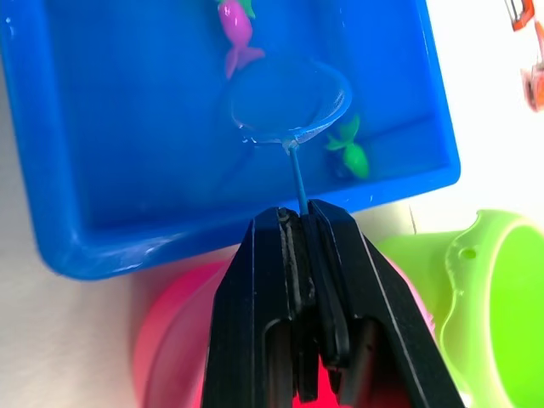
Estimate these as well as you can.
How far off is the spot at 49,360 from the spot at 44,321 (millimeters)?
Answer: 17 mm
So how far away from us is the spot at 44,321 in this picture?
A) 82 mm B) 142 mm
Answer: B
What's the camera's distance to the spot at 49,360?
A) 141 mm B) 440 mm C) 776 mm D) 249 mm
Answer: A
